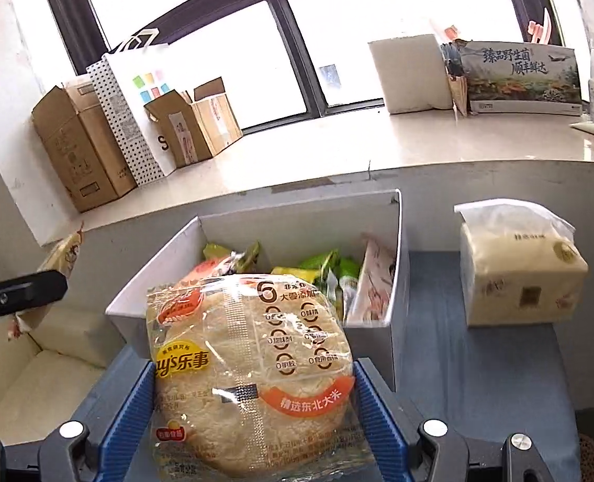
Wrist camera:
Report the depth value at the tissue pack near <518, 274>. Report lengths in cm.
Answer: 25.0 centimeters.
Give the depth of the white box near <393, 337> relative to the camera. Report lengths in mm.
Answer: 200 millimeters.
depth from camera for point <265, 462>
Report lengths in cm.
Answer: 8.4 centimeters.
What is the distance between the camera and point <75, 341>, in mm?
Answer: 778 millimeters.
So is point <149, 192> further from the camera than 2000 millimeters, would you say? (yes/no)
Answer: No.
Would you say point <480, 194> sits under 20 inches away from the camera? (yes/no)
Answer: Yes.
